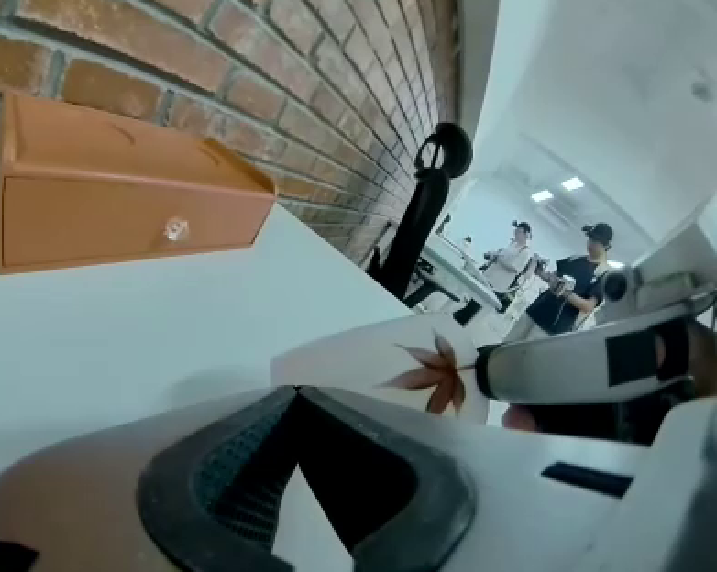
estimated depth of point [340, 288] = 37 cm.
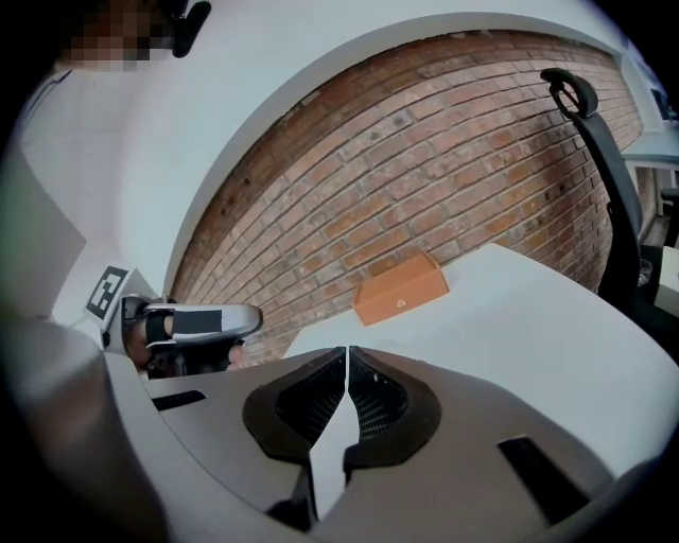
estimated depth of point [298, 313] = 66 cm.
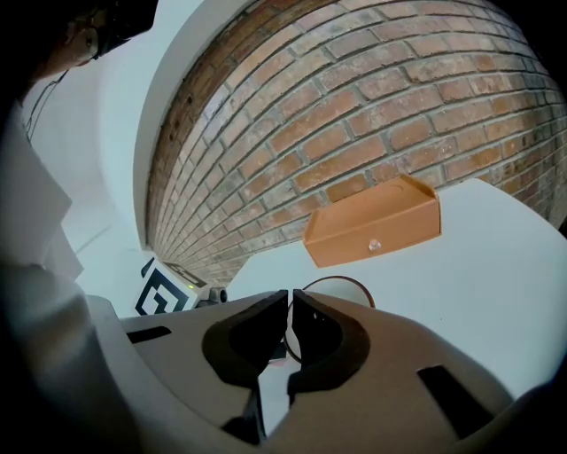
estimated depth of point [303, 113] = 25 cm.
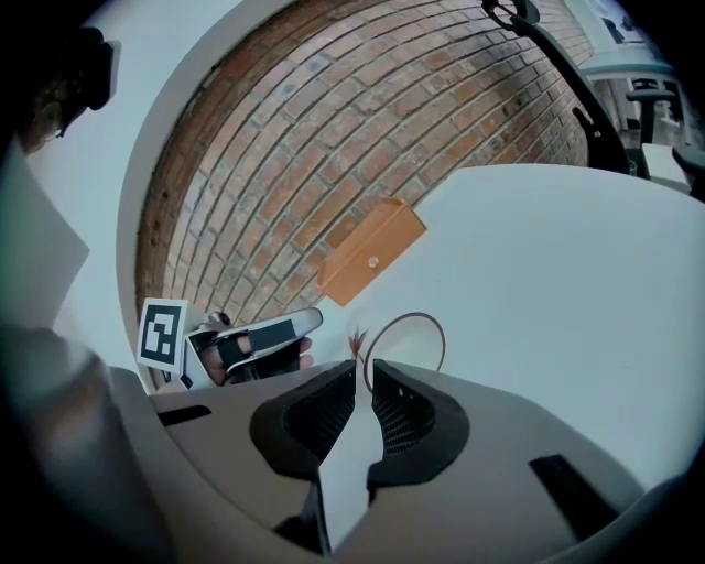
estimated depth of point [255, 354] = 12 cm.
